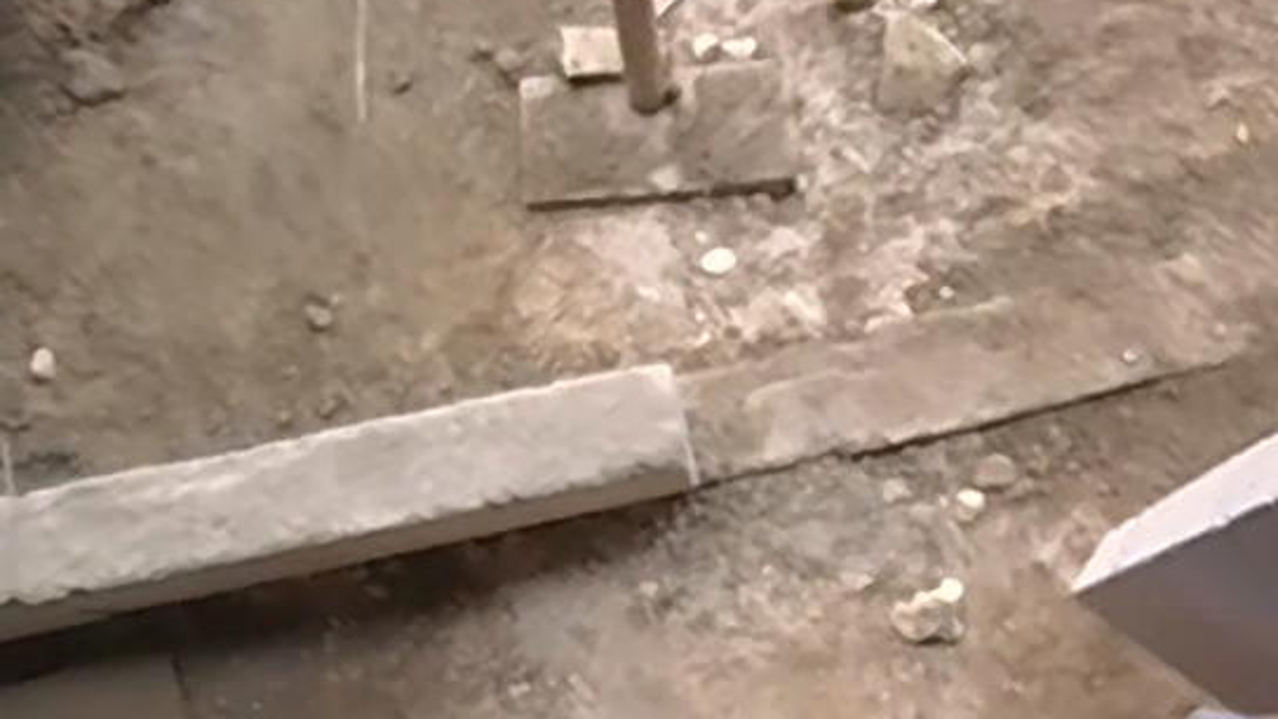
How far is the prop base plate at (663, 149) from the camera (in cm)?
148.8
